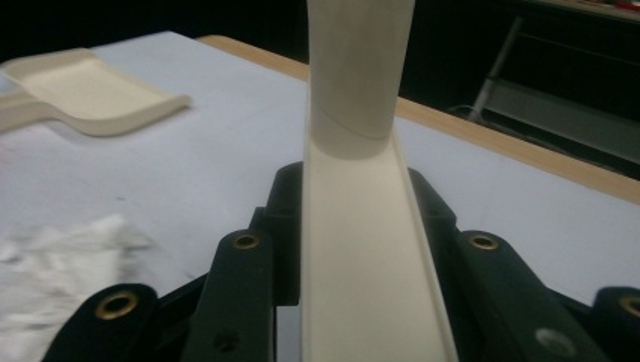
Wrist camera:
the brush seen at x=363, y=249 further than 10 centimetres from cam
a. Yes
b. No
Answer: b. No
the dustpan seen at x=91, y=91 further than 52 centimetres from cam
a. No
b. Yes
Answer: a. No
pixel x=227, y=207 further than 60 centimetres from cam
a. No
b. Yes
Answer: a. No
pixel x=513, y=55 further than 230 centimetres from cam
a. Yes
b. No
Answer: b. No
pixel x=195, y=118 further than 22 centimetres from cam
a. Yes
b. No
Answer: a. Yes
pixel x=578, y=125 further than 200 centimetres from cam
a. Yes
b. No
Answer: b. No
